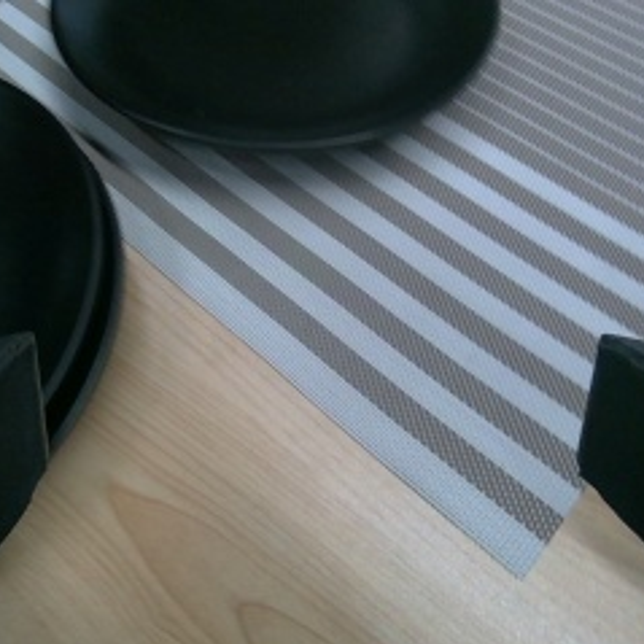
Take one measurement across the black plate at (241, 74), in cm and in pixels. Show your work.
Real size: about 17.0 cm
Opposite edges: (76, 74), (470, 74)
Size in the image = 470 - 76 = 394 px
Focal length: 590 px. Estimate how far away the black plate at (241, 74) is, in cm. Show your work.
Distance = focal length * real size / size in the image = 590 * 17.0 / 394 = 25.5 cm
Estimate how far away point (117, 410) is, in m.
0.209
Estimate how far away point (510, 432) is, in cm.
20.6
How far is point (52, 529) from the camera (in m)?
0.191
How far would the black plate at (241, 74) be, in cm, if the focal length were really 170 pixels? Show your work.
Distance = focal length * real size / size in the image = 170 * 17.0 / 394 = 7.3 cm
